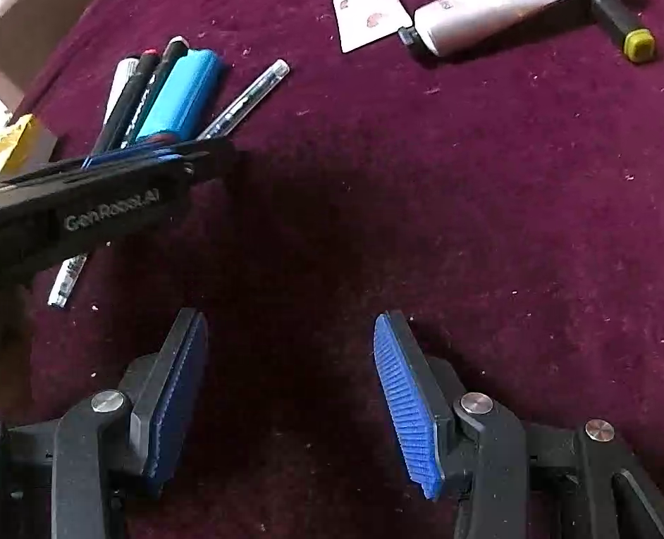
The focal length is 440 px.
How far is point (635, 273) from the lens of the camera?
103 mm

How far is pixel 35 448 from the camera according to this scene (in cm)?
6.7

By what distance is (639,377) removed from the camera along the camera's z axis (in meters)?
0.093

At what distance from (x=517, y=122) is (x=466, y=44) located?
0.139ft

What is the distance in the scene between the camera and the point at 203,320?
0.112 metres

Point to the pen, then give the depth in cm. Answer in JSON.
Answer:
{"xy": [248, 98], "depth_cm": 20.2}

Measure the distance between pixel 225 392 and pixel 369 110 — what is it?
0.124 meters

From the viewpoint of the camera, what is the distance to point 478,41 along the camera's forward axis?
0.154 m

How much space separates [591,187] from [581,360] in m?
0.054

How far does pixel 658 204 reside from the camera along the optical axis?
106mm

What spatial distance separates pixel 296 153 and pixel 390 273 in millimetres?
73

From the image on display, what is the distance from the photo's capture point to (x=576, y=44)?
0.454 ft

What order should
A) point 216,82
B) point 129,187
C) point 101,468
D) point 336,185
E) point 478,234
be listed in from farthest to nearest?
point 216,82 > point 336,185 > point 478,234 > point 129,187 > point 101,468

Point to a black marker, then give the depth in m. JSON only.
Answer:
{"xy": [610, 13], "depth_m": 0.123}

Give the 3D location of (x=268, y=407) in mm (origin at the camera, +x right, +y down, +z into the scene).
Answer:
(-20, 46, 138)

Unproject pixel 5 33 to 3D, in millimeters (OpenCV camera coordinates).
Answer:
(-1066, -749, 962)

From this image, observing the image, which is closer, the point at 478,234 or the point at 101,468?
the point at 101,468

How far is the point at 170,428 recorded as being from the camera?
7.9cm

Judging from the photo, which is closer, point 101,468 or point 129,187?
point 101,468
